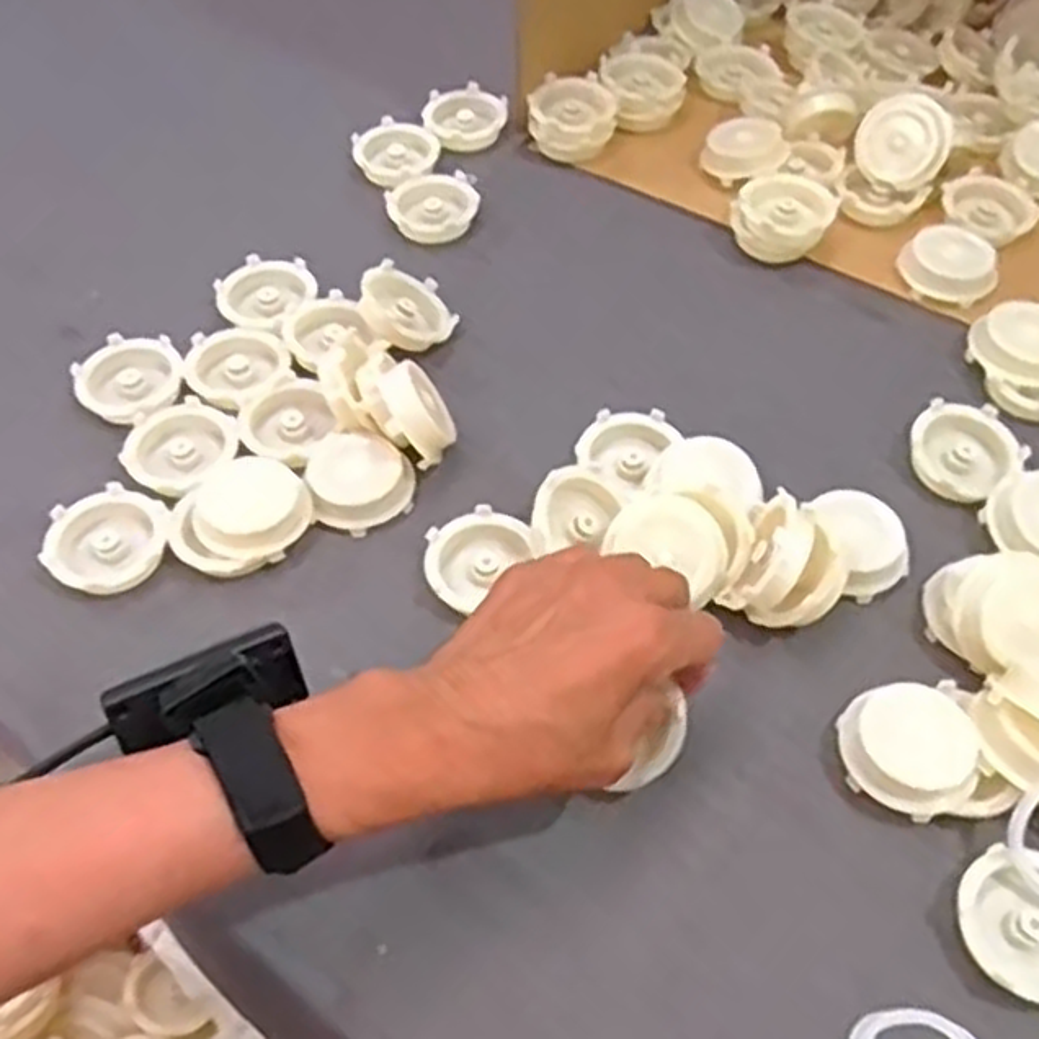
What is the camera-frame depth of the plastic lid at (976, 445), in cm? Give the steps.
Edges: (923, 409), (993, 489)
True size across the view ≈ 5.6 cm
Size in pixels = sqrt((993 - 923)^2 + (489 - 409)^2) = 106 px
Focal length ≈ 1050 px
Distance from the camera = focal length * true size / size in pixels = 1050 * 5.6 / 106 = 55.5 cm
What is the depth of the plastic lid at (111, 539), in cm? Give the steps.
Edges: (43, 539), (166, 539)
True size across the view ≈ 6.2 cm
Size in pixels = 166 - 43 = 123 px
Distance from the camera = focal length * true size / size in pixels = 1050 * 6.2 / 123 = 52.9 cm
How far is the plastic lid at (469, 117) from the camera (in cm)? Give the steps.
Edges: (420, 116), (508, 116)
True size across the view ≈ 6.3 cm
Size in pixels = 508 - 420 = 88 px
Distance from the camera = focal length * true size / size in pixels = 1050 * 6.3 / 88 = 75.2 cm
